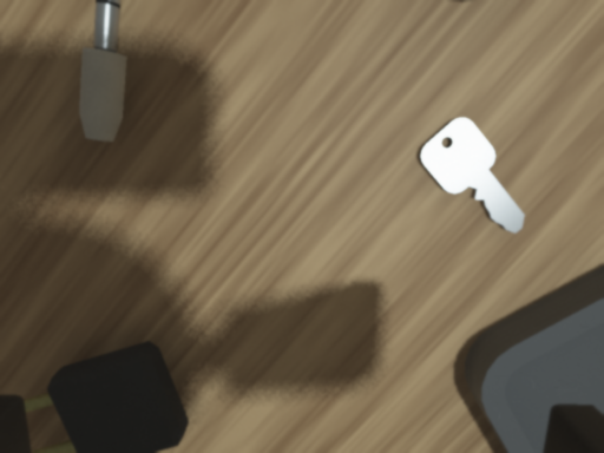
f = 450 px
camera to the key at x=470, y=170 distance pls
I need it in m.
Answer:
From the lens, the key at x=470, y=170 is about 0.141 meters away.
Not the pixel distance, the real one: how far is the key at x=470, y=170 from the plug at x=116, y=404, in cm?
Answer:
As the crow flies, the key at x=470, y=170 to the plug at x=116, y=404 is 13.5 centimeters.
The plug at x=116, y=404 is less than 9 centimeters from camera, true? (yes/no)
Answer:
No.
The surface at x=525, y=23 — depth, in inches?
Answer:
Relative to the camera, the surface at x=525, y=23 sits at a depth of 5.3 inches.
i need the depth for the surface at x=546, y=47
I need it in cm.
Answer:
Seen from the camera, the surface at x=546, y=47 lies at a depth of 13.7 centimeters.
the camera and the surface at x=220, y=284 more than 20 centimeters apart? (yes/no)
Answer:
No.
